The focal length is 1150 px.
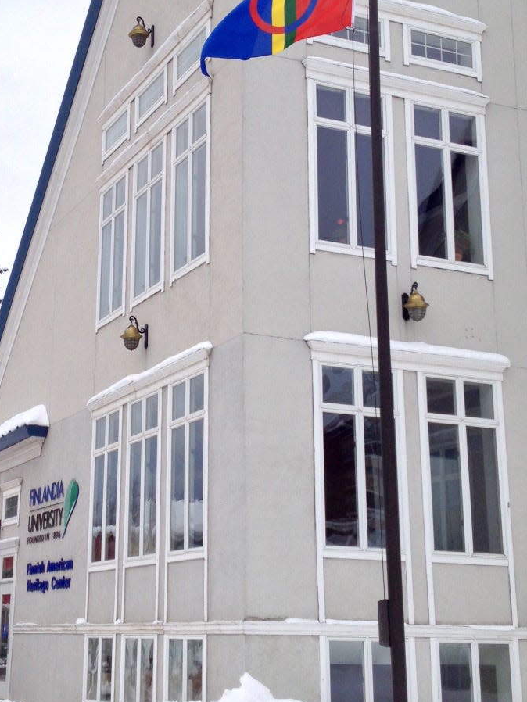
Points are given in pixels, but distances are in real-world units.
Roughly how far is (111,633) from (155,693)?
1.87 meters

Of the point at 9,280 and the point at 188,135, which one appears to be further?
the point at 9,280

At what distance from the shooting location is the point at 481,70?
15.8 m

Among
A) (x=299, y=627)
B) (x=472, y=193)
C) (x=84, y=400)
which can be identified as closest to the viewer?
(x=299, y=627)

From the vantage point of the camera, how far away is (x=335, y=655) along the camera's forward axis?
12.9 meters

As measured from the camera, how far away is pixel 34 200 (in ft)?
72.6

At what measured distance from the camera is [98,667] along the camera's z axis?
16.6 m

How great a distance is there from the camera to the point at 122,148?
60.0 feet

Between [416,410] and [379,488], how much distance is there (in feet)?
3.78

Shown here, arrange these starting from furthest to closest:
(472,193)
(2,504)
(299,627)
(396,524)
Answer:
1. (2,504)
2. (472,193)
3. (299,627)
4. (396,524)

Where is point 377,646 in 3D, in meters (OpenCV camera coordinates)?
(1.26, 3.29, 13.10)

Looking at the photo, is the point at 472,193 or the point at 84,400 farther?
the point at 84,400

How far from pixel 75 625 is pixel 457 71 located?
9.81 metres

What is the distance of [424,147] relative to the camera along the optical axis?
15239 mm

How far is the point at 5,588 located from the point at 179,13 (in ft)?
36.8

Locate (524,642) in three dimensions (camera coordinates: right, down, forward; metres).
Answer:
(3.07, 3.44, 14.00)

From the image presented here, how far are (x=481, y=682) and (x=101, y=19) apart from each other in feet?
41.6

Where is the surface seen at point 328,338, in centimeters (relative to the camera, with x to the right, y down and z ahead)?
(76, -15, 1354)

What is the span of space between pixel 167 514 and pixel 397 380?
11.3ft

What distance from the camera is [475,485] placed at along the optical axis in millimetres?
14248

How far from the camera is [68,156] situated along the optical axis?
69.0 ft

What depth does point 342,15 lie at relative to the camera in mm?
11322

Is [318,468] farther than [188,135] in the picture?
No
